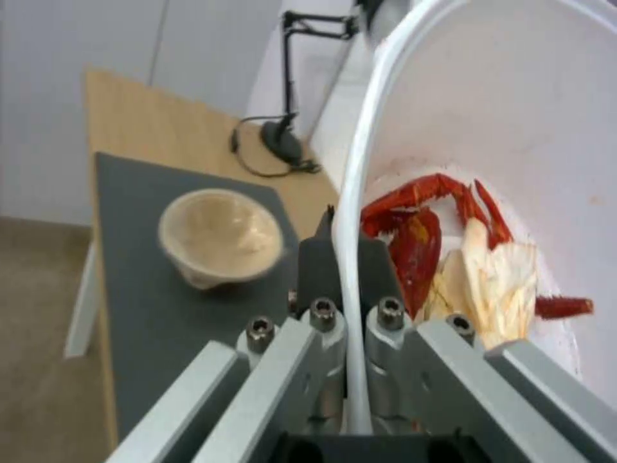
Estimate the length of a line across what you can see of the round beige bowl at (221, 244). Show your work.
Actual size ≈ 15.0 cm
Endpoints: (210, 189), (229, 281)
Size in the image = √((229 - 210)² + (281 - 189)²) = 94 px
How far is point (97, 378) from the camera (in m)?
1.050
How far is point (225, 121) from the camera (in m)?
0.889
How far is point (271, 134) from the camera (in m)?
0.949
